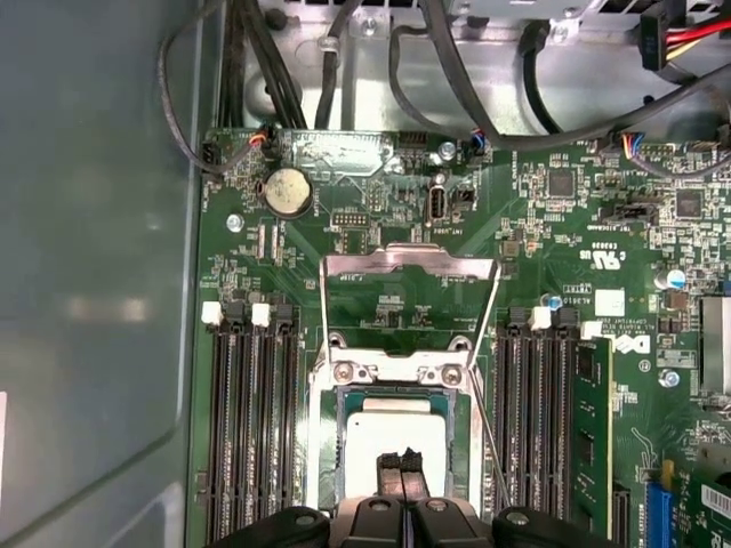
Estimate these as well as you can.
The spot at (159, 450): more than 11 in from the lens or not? No.
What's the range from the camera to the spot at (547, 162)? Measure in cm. About 20 cm.
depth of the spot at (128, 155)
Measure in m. About 0.15 m.
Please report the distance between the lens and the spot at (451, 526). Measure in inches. Maybe 4 in.
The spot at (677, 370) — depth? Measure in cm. Somewhere near 20 cm.
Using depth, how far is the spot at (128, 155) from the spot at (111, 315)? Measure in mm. My estimate is 53 mm.
